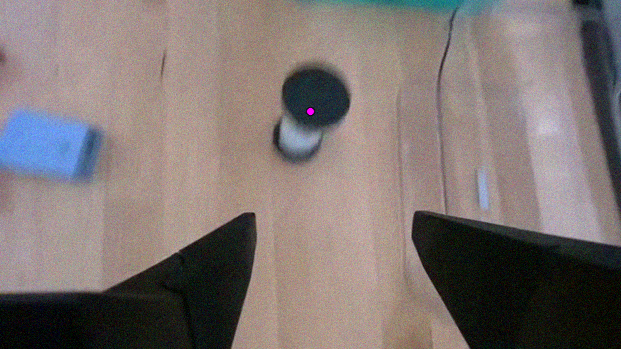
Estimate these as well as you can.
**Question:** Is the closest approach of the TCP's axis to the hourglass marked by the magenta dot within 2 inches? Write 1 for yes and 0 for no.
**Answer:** 1

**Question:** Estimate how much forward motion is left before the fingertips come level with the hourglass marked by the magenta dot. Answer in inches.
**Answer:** Roughly 4.5 inches

